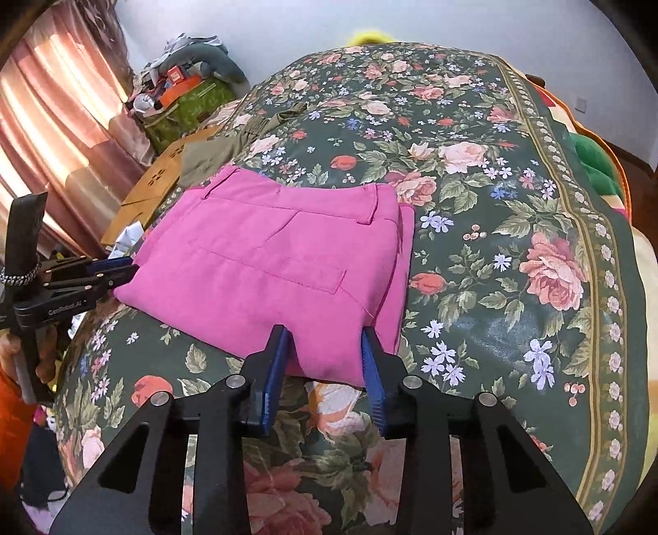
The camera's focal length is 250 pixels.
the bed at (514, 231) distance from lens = 14.3 centimetres
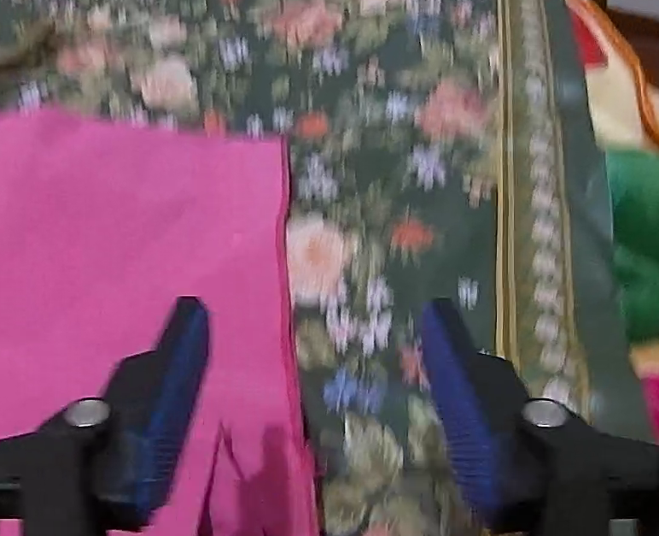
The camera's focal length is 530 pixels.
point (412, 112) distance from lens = 31.8 centimetres
